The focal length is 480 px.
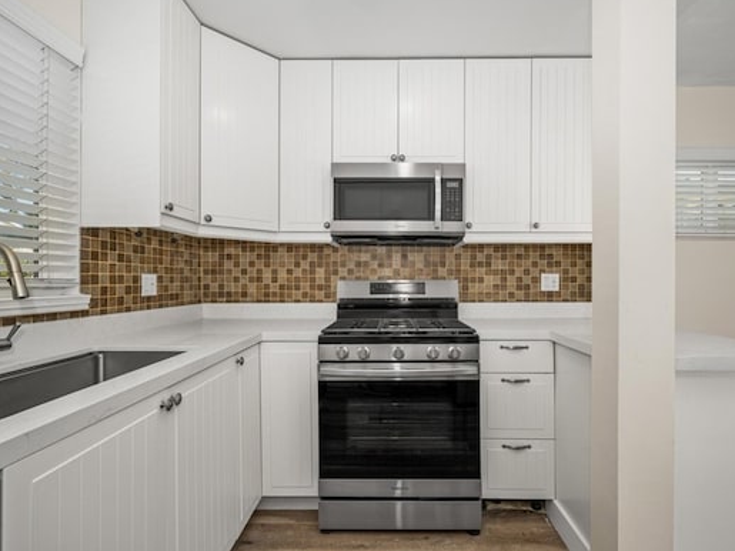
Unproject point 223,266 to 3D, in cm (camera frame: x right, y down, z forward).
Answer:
(-85, -5, 291)

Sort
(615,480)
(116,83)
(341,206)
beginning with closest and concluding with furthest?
1. (615,480)
2. (116,83)
3. (341,206)

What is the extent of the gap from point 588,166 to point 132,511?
2.50 meters

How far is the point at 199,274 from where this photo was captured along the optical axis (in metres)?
2.90

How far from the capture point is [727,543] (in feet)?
4.64

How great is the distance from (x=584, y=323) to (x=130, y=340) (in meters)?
2.23

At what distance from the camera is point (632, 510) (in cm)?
139

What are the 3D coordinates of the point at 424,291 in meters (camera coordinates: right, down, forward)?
(0.34, 0.10, 2.81)

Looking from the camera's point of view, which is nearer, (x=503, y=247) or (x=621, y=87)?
(x=621, y=87)

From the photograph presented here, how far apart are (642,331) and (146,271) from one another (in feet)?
6.86

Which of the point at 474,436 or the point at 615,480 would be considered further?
the point at 474,436

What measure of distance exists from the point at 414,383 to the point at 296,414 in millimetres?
590

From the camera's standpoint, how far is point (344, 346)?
2.17 meters

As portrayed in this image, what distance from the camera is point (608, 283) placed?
1485 mm

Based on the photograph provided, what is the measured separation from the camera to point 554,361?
2242 millimetres

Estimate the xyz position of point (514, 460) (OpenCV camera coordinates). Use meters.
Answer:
(0.70, 0.88, 2.26)

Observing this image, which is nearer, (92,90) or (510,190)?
(92,90)

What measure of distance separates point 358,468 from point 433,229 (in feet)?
3.96

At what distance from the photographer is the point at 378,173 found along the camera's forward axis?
248cm

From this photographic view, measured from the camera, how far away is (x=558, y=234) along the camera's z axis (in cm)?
256

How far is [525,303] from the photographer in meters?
2.83

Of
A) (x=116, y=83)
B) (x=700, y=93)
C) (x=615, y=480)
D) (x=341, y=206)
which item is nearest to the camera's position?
(x=615, y=480)

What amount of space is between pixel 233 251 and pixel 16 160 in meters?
1.35
